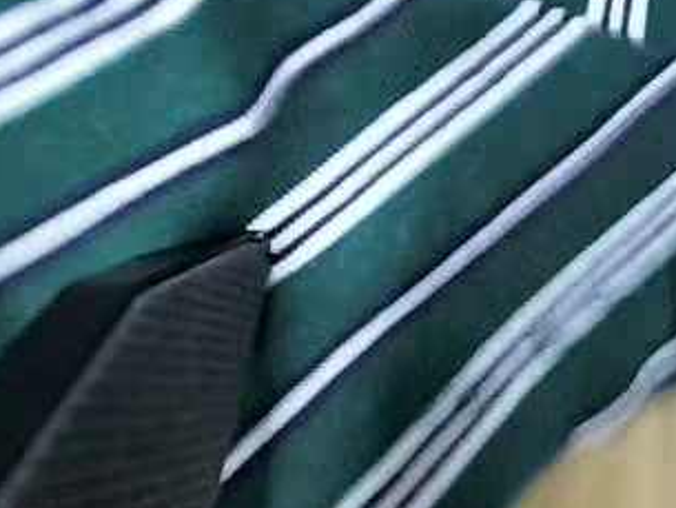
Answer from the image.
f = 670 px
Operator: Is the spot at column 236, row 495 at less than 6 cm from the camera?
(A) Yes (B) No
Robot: B
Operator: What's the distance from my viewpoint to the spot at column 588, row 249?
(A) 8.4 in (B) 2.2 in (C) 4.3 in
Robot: C
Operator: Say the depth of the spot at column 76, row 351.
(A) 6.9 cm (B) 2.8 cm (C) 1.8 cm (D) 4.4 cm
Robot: A
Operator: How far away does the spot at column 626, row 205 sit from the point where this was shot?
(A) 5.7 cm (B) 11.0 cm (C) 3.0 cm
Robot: B
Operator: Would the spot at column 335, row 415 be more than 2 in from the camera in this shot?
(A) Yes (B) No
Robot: A
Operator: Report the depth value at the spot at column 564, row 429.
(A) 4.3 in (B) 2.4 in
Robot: A
